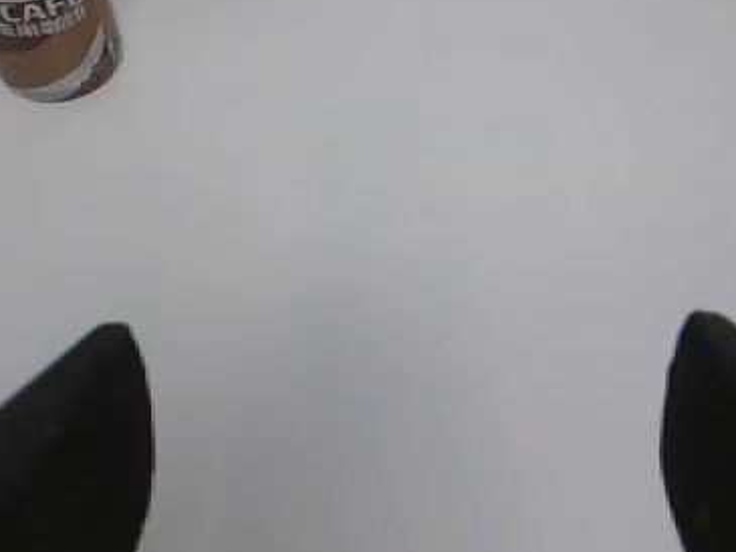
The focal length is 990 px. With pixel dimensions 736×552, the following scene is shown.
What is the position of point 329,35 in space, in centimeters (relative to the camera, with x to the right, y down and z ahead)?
(-1.9, -11.5, 46.8)

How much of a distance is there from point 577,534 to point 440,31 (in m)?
0.244

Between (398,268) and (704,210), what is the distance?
0.132m

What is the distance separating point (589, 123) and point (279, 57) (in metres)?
0.148

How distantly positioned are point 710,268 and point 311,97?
0.620 feet

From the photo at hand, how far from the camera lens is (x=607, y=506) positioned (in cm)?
34.6

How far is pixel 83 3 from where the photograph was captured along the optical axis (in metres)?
0.407

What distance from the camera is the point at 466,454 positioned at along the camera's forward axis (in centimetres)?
35.6

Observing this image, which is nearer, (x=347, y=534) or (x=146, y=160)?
(x=347, y=534)

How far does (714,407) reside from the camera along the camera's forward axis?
104 millimetres

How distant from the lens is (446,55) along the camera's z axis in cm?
45.9

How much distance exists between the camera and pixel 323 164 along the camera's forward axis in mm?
425

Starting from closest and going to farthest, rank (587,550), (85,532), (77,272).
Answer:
(85,532) < (587,550) < (77,272)

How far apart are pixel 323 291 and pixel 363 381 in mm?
42

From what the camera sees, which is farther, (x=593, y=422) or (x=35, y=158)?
(x=35, y=158)

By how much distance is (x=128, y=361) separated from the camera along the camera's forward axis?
4.40 inches

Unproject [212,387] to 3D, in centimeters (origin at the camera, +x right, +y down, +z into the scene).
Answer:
(-5.7, 4.1, 37.2)

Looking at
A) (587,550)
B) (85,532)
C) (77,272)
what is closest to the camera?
(85,532)

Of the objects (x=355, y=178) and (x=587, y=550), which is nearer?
(x=587, y=550)

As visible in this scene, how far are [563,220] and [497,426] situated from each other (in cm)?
9.7

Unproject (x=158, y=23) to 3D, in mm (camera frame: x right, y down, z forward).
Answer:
(-101, -122, 475)

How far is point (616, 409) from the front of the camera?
0.364 meters

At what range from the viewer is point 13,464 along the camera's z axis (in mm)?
89
